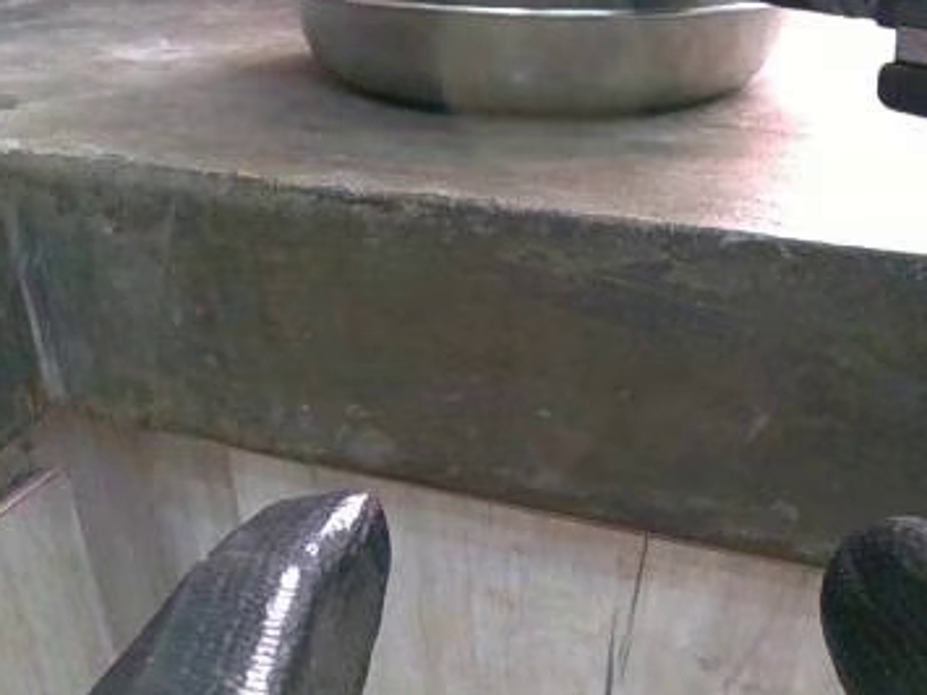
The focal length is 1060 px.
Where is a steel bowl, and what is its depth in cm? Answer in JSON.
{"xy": [510, 61], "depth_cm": 28.0}
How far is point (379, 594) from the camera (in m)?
0.102
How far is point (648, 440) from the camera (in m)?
0.245
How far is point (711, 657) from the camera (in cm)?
30.4
